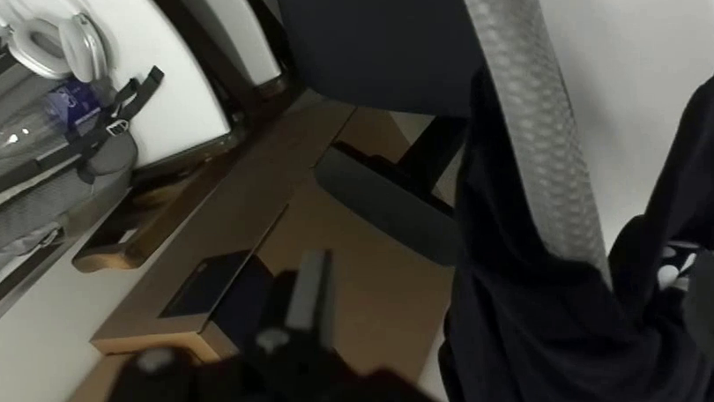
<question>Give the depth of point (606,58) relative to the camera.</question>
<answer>496 millimetres</answer>
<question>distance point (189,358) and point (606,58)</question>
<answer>467 millimetres</answer>
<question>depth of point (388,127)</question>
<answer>1423 millimetres</answer>
